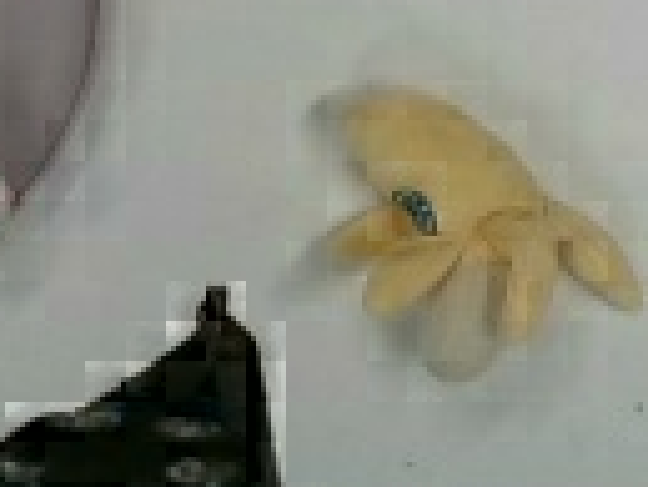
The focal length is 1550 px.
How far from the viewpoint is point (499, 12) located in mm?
580

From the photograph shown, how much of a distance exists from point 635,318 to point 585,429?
45 millimetres

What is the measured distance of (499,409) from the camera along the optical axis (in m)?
0.586

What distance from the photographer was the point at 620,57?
58.6 cm

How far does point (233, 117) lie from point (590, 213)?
13.7 centimetres

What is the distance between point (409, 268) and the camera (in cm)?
57.7

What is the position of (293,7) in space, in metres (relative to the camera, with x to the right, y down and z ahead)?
(-0.011, -0.088, 0.574)

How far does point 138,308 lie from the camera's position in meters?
0.569

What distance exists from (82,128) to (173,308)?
0.075 metres

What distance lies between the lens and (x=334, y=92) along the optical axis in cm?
57.5

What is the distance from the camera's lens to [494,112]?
58.1 centimetres

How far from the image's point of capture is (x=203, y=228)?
1.872 feet

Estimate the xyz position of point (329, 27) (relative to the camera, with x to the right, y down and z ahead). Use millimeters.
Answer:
(2, -80, 574)

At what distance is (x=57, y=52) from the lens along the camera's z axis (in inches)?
21.92

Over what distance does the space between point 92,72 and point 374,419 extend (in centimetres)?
16.4

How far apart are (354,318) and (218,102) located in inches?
3.70

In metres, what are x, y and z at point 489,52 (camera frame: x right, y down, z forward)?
(0.062, -0.071, 0.580)
